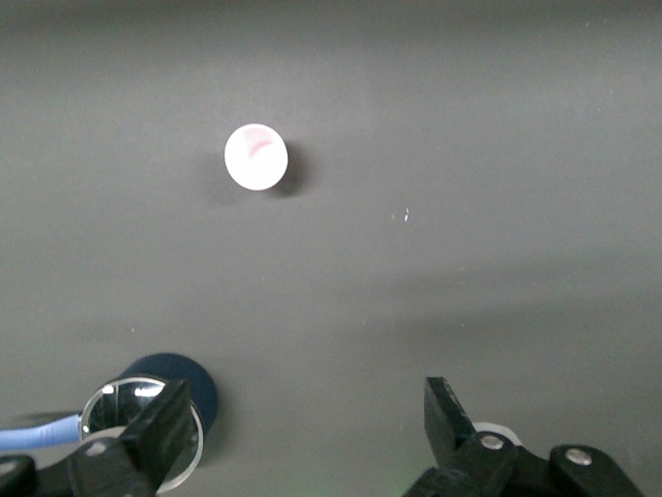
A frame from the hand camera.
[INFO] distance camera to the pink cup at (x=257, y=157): 0.53 meters.
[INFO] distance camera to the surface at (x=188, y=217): 0.58 meters.
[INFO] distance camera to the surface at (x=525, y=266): 0.58 meters.
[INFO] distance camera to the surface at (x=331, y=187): 0.57 meters.
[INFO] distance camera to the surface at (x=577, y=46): 0.52 meters.
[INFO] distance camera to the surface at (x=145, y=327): 0.61 meters.
